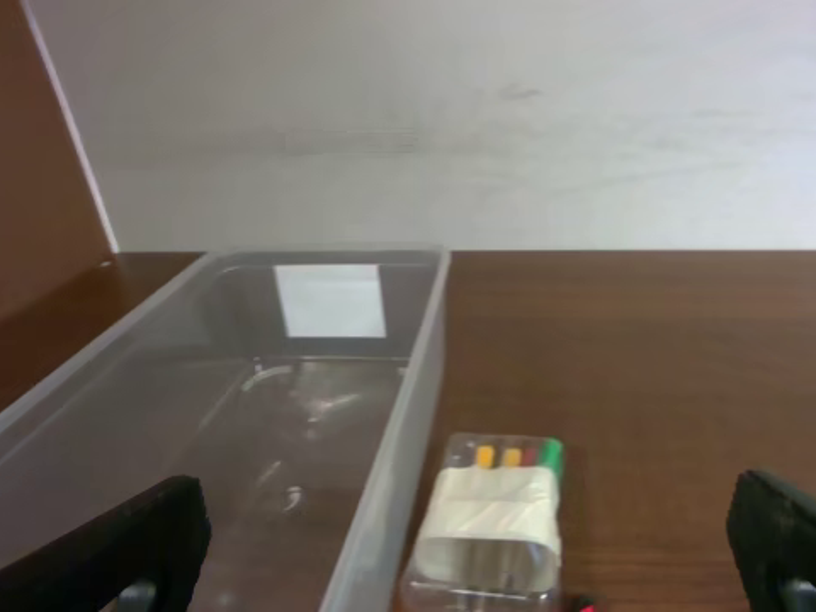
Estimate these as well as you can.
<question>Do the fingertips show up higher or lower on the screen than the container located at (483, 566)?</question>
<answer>higher</answer>
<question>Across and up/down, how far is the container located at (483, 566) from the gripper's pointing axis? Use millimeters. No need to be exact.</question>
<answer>6 mm right and 162 mm down</answer>
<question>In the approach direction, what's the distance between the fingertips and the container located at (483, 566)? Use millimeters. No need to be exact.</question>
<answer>around 116 mm</answer>
